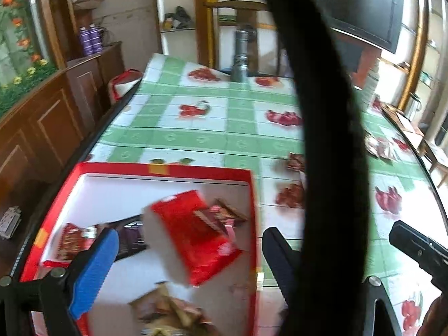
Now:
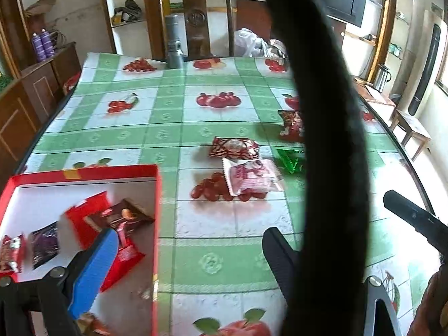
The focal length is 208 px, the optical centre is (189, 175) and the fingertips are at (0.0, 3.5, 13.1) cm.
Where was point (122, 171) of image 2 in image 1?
[215, 172]
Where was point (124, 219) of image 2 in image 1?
[220, 218]
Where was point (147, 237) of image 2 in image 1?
[242, 235]
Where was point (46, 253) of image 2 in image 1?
[133, 246]
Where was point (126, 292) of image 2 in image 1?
[224, 285]
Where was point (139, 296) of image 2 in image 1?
[238, 289]
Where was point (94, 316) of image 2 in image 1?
[200, 308]
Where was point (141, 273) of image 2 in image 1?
[239, 267]
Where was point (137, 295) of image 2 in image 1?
[236, 287]
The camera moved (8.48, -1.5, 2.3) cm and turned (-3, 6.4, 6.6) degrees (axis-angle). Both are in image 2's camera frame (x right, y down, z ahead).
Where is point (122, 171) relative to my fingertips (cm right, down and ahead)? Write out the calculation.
Match in image 1: (215, 172)
Lens distortion: small
With the camera's turn undone = (215, 172) rotated by (3, -6.4, -6.6) degrees = (191, 160)
Shift in x = 191 - 122 = 69 px
Pixels from centre = 191 - 189 = 2 px
Depth = (focal length * move right - pixels from centre * move ahead) / shift = (208 * 8.48 - 2 * 2.3) / 69 = (1763.84 - 4.6) / 69 = 1759.24 / 69 = 25.5 cm
Right of the camera ≈ -8.6 cm
Down from the camera ≈ -0.6 cm
From the fingertips = (right, down, depth) - fingertips = (-8.6, -0.6, 25.5) - (0.0, 3.5, 13.1) = (-8.6, -4.1, 12.4) cm
Between the fingers? no
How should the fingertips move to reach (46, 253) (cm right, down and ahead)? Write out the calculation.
Match in image 1: (133, 246)
Lens distortion: too large to triangulate
Depth by eye ≈ 18.1 cm
Right of the camera ≈ -16.0 cm
Down from the camera ≈ 8.8 cm
From the fingertips = (right, down, depth) - fingertips = (-16.0, 8.8, 18.1) - (0.0, 3.5, 13.1) = (-16.0, 5.3, 5.0) cm
Between the fingers? no
